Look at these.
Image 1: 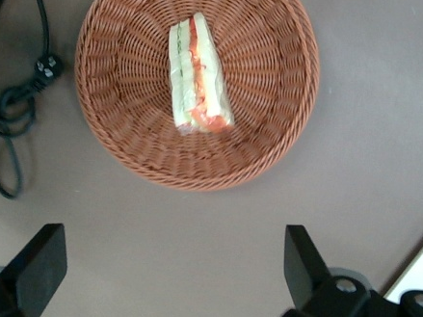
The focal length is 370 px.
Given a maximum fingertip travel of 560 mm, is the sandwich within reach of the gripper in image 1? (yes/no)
yes

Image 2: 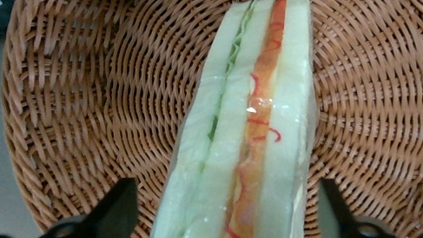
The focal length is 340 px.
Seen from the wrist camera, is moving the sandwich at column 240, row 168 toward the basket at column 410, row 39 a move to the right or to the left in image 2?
right

